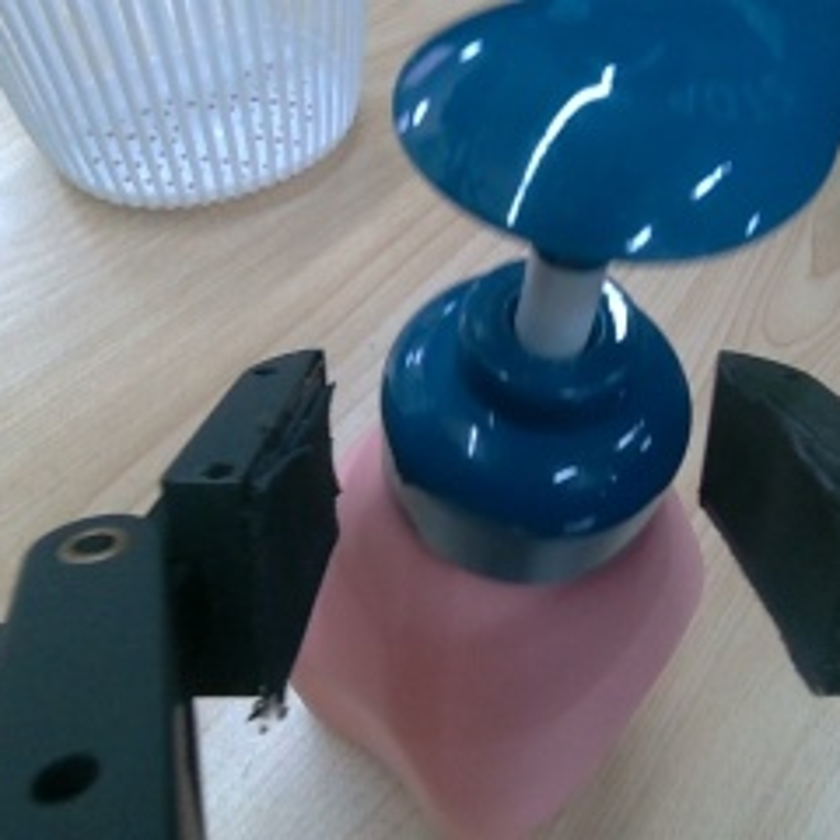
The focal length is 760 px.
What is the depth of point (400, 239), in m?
0.28
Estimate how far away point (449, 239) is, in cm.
28.4
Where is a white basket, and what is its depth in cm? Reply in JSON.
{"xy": [180, 96], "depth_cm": 24.1}
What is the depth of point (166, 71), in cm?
23.3
